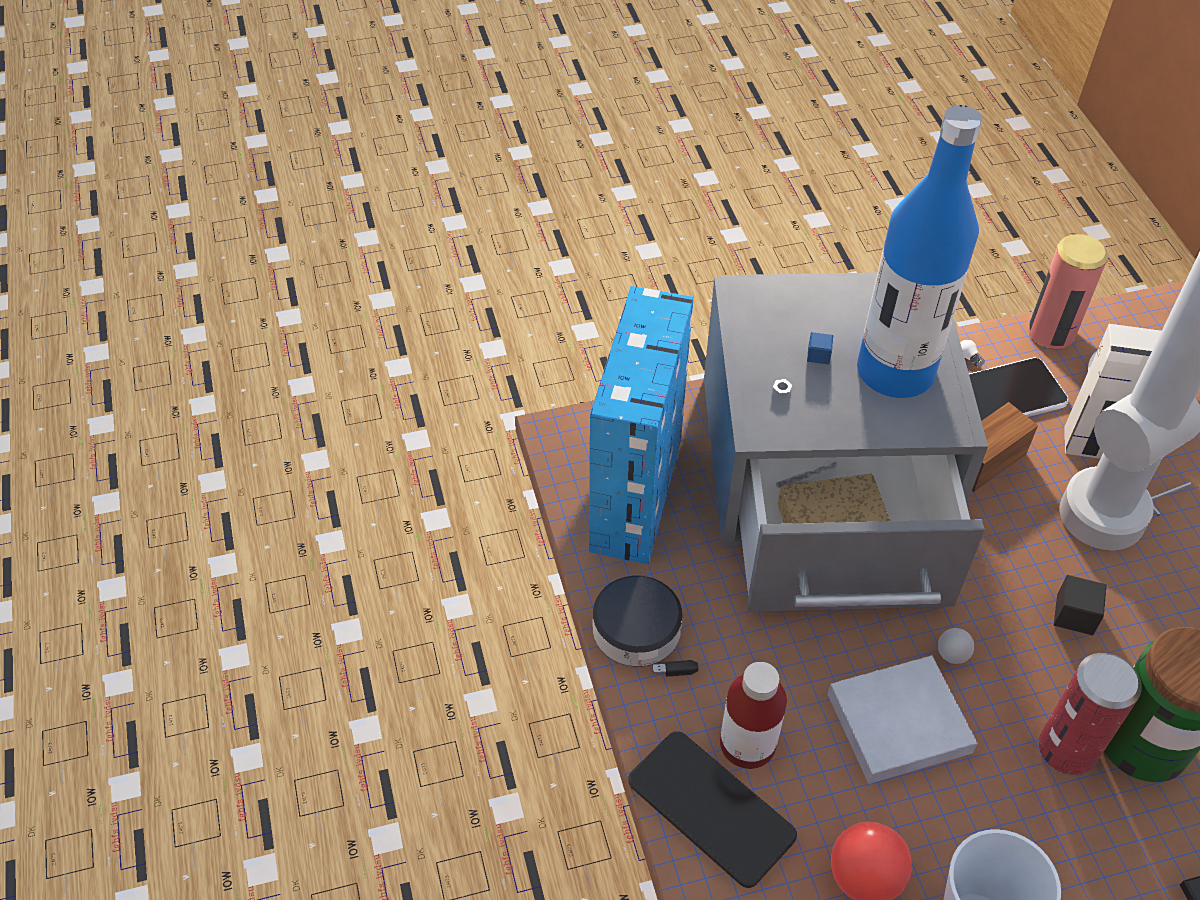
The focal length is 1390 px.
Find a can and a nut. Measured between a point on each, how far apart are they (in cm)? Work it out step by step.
Can: pixel (637, 621), depth ≈ 130.4 cm
Nut: pixel (782, 385), depth ≈ 132.2 cm
Gap across the image ≈ 26.3 cm
Depth gap = 132.2 - 130.4 = 1.8 cm
Total distance = sqrt(gap across the image^2 + depth gap^2) = sqrt(26.3^2 + 1.8^2) = 26.4 cm
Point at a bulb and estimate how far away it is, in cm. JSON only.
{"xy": [972, 353], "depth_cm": 154.6}
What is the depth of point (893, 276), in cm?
121.5
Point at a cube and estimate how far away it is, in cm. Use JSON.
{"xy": [820, 348], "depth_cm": 132.8}
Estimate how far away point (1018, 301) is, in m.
2.507
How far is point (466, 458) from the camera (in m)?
2.272
